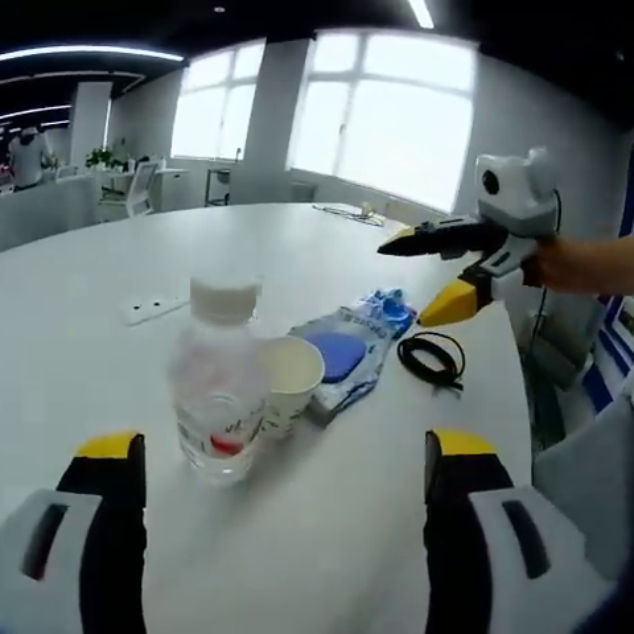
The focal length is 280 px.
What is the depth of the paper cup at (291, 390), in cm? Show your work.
True size ≈ 7.7 cm
Endpoints: (290, 336), (293, 421)
Size in the image = √((293 - 290)² + (421 - 336)²) = 85 px
Depth = focal length · true size / size in the image = 280 · 7.7 / 85 = 25.4 cm
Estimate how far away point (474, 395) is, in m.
0.337
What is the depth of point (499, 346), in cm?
48.4
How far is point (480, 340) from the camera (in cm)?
49.4
